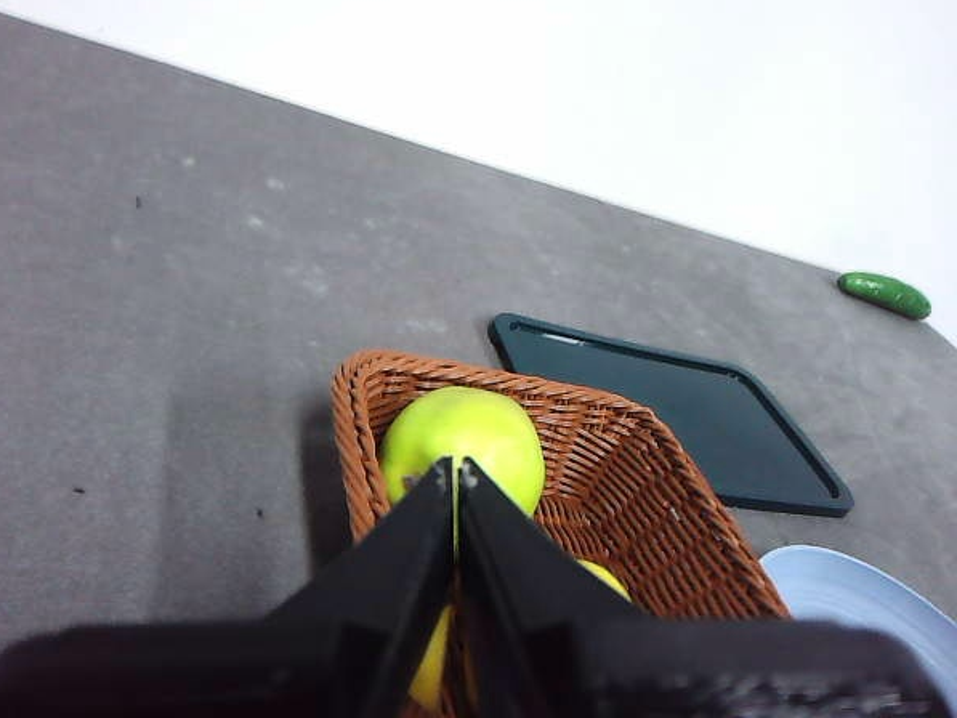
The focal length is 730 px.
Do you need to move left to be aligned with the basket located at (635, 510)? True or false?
False
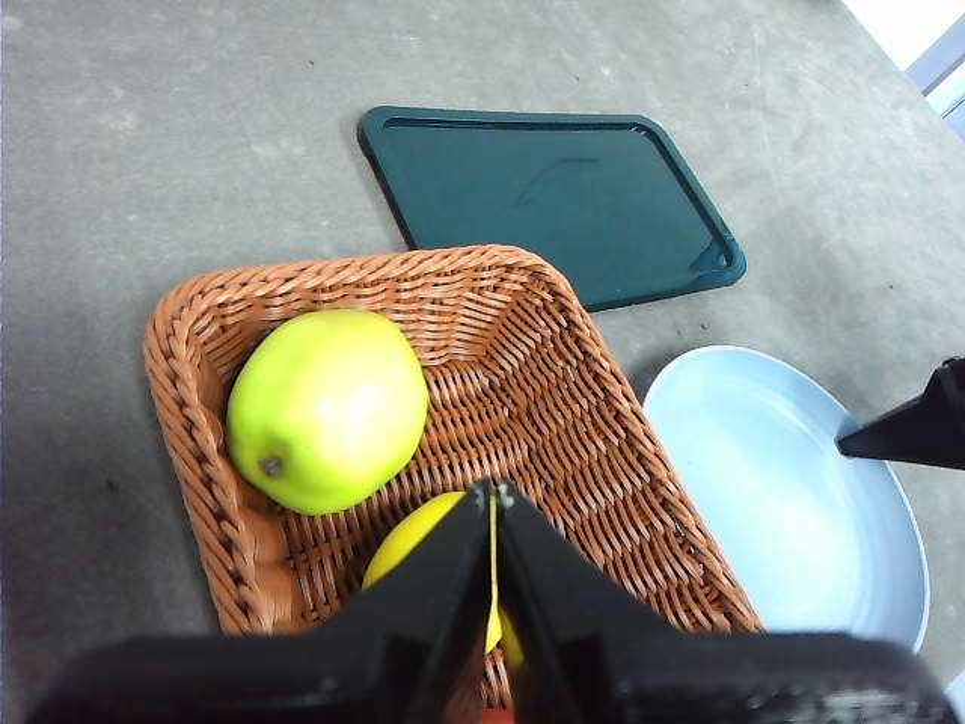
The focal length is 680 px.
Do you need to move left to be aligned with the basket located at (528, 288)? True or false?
False
